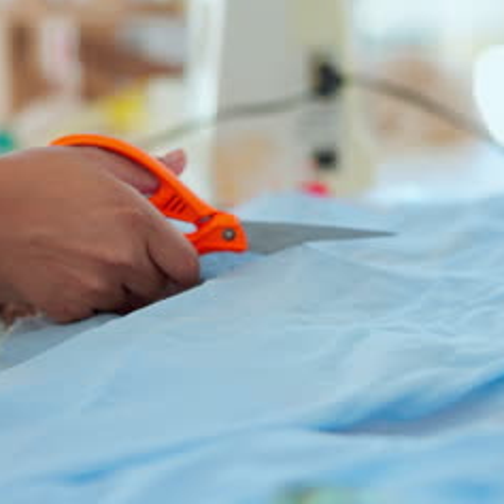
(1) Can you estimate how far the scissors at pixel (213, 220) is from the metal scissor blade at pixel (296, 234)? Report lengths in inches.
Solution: 2.1 inches
